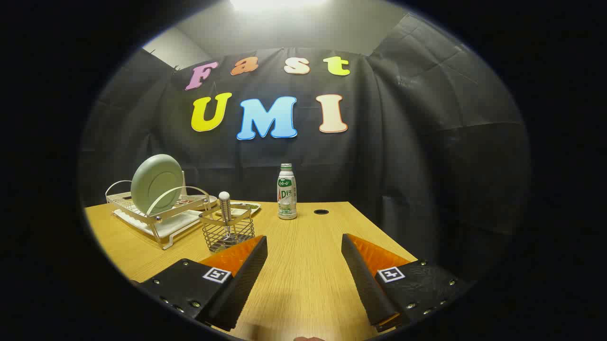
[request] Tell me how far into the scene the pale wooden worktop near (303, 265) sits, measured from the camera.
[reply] roughly 22.1 cm
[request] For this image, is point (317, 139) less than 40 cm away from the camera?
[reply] no
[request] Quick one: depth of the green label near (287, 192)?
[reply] roughly 47.1 cm
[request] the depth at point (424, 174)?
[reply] roughly 55.8 cm
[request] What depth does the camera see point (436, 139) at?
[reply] roughly 48.8 cm
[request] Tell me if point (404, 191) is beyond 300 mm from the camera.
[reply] yes
